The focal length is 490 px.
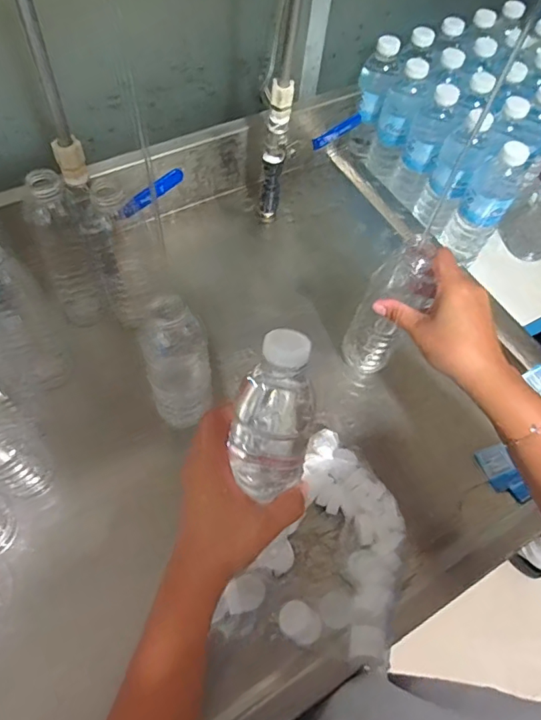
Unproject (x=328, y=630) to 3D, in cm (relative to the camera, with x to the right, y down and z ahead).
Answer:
(5.4, 25.0, 46.0)

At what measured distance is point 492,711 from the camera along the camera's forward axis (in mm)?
291

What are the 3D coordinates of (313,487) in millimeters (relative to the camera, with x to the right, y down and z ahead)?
(46, 136, 528)

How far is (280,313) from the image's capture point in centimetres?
64.1

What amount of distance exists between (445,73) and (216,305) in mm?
455

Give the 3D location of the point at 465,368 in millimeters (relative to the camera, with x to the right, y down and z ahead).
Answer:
(167, 7, 426)

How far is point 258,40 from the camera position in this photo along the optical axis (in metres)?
0.68

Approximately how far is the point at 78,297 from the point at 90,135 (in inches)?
9.31

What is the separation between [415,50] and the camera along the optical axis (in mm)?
710

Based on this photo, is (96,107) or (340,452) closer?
(340,452)

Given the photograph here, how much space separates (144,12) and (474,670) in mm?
1603

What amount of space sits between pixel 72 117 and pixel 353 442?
0.54 meters

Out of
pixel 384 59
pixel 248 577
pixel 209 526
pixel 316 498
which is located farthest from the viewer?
pixel 384 59

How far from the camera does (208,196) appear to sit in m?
0.72

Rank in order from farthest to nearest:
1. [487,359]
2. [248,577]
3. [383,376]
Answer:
[383,376] → [248,577] → [487,359]

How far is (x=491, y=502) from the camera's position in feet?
1.84

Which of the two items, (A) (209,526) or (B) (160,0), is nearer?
(A) (209,526)

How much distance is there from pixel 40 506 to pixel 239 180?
0.52 metres

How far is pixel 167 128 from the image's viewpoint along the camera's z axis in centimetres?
71.0

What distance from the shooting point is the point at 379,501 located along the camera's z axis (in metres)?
0.51

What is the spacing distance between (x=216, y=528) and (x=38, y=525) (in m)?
0.26

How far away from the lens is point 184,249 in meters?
0.71
